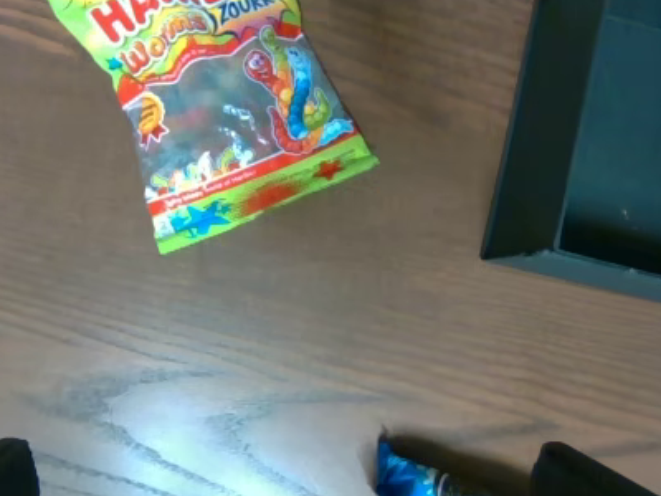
How far should you strafe to line up with the Haribo packet @ (250, 141)?
16mm left
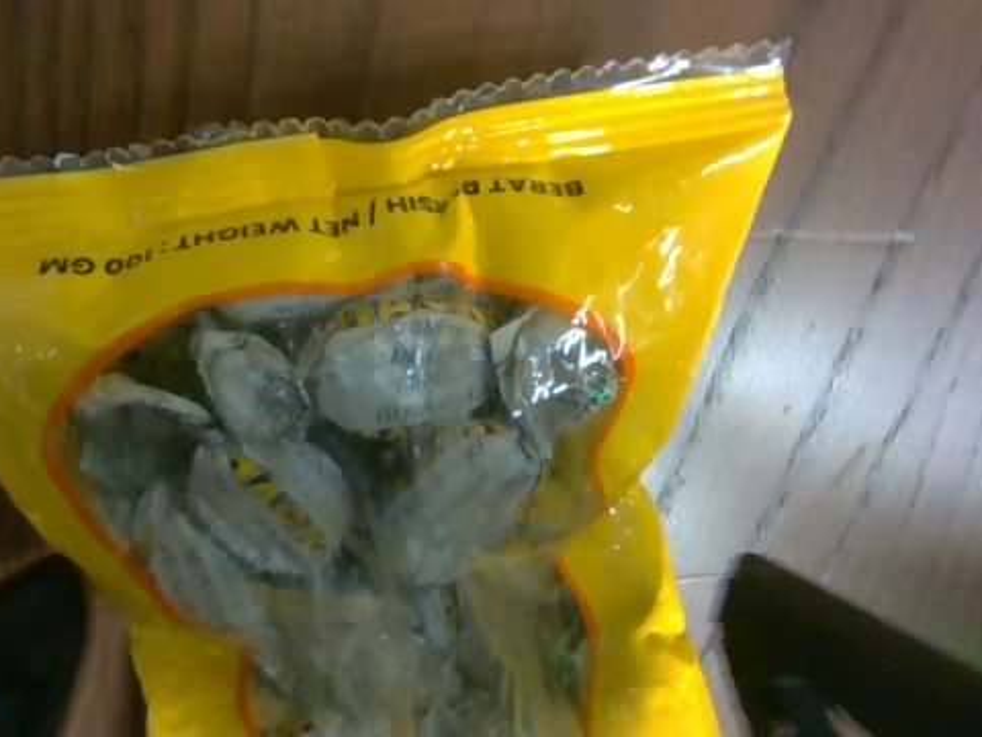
How far should you strafe to line up with the yellow packet @ (299, 349)?
12mm left
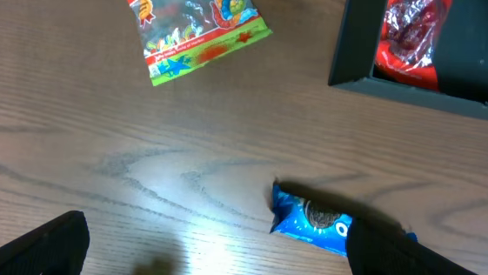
How far should you strafe to line up with the blue Oreo pack @ (309, 222)?
A: 100mm right
B: 100mm left
A
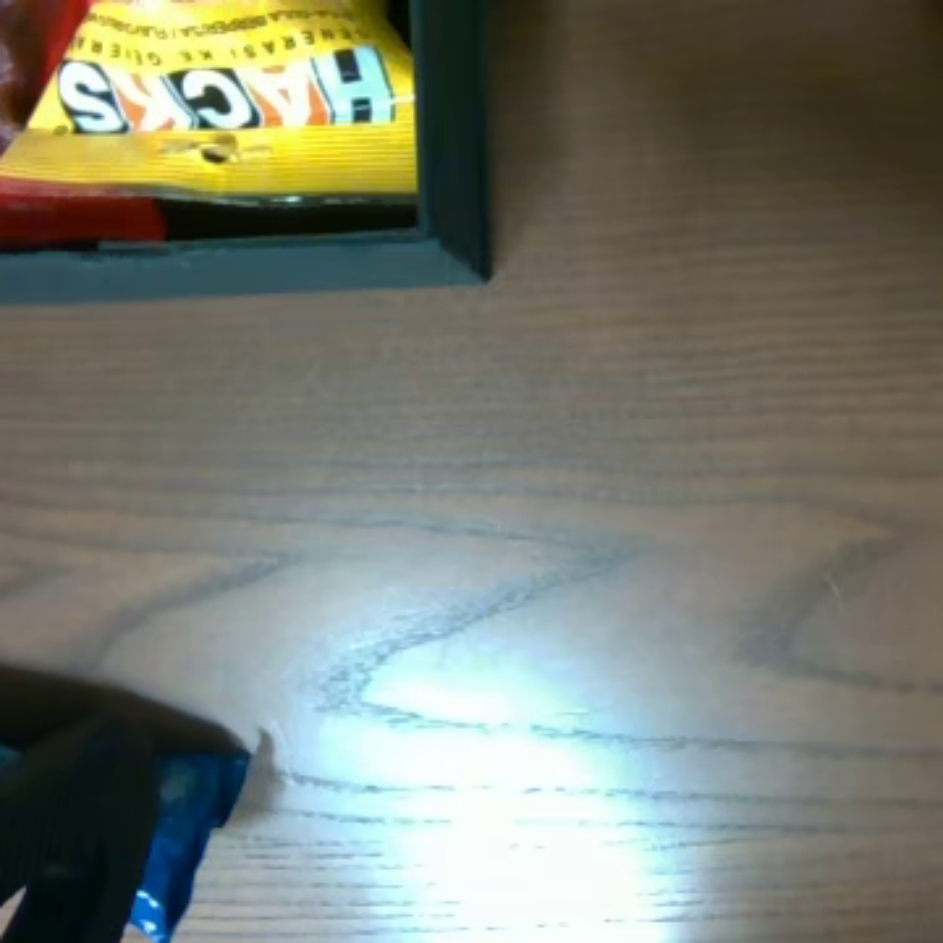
How far should you strafe to line up with the yellow packet @ (218, 100)?
A: 88mm left
B: 88mm right
A
